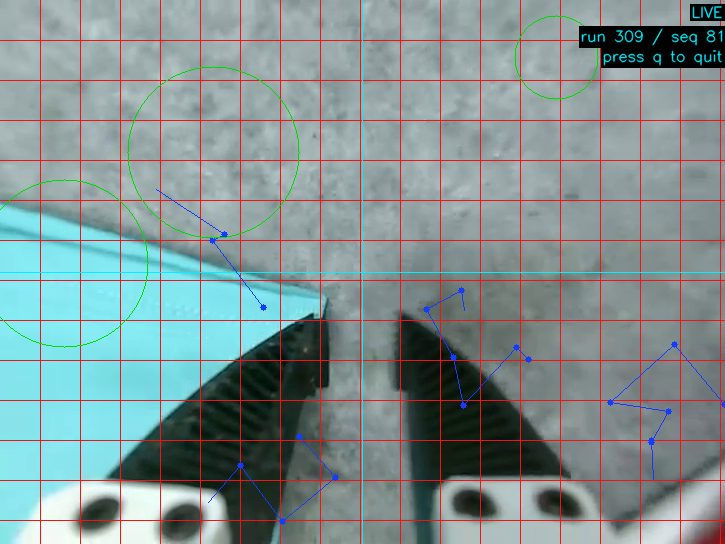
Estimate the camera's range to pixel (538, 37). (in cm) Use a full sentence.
The range from the camera to pixel (538, 37) is 10.8cm.
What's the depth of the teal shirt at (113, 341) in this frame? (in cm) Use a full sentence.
The estimated depth of the teal shirt at (113, 341) from the camera is 14.0cm.
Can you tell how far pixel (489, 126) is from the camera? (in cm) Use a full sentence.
The scene depth at pixel (489, 126) is 11.7cm.
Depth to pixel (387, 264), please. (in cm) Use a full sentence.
Pixel (387, 264) lies at roughly 13.3cm from the camera.
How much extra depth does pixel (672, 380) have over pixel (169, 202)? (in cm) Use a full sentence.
Compared with pixel (169, 202), pixel (672, 380) is farther from the lens by 2.0cm.
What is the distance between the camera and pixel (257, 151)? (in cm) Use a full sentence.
The depth of pixel (257, 151) is 12.0cm.
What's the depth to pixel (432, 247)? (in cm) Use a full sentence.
From the lens, pixel (432, 247) is about 13.1cm away.
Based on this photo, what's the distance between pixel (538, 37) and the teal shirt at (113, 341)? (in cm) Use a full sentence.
distance from pixel (538, 37) to the teal shirt at (113, 341) is roughly 12.9cm
